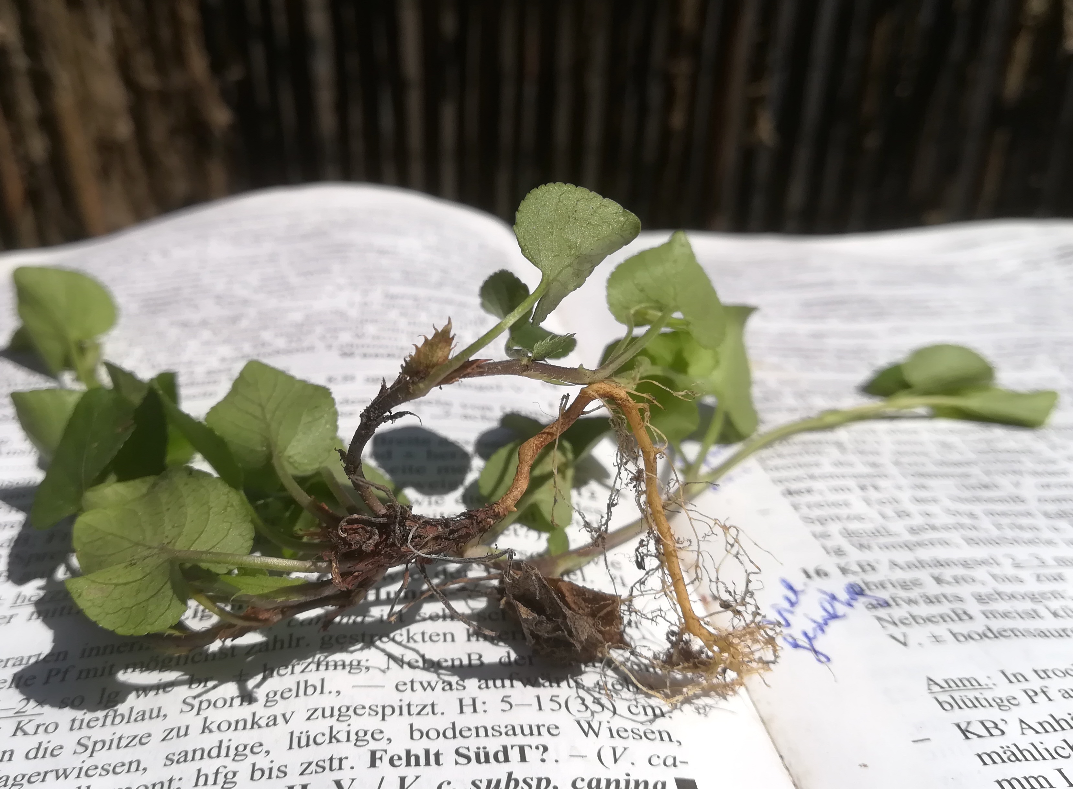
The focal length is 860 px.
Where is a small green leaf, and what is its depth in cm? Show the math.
Location: (144, 543)
Edges: (82, 608), (230, 487)
Size in the image = sqrt((230 - 82)**2 + (608 - 487)**2) = 191 px
True size ~ 2.0 cm
Distance = focal length * true size / size in the image = 860 * 2.0 / 191 = 9.0 cm
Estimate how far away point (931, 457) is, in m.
0.15
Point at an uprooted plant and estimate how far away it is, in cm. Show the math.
Location: (523, 484)
Edges: (34, 499), (1048, 409)
Size in the image = sqrt((1048 - 34)**2 + (499 - 409)**2) = 1018 px
True size ~ 11.9 cm
Distance = focal length * true size / size in the image = 860 * 11.9 / 1018 = 10.1 cm
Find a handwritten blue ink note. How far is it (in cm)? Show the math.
Location: (818, 619)
Edges: (768, 620), (881, 597)
Size in the image = sqrt((881 - 768)**2 + (620 - 597)**2) = 115 px
True size ~ 1.5 cm
Distance = focal length * true size / size in the image = 860 * 1.5 / 115 = 11.2 cm
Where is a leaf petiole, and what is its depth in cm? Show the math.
Location: (246, 561)
Edges: (162, 552), (329, 569)
Size in the image = sqrt((329 - 162)**2 + (569 - 552)**2) = 168 px
True size ~ 1.8 cm
Distance = focal length * true size / size in the image = 860 * 1.8 / 168 = 9.2 cm
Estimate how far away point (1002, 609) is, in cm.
11.3
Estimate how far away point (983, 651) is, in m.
0.11
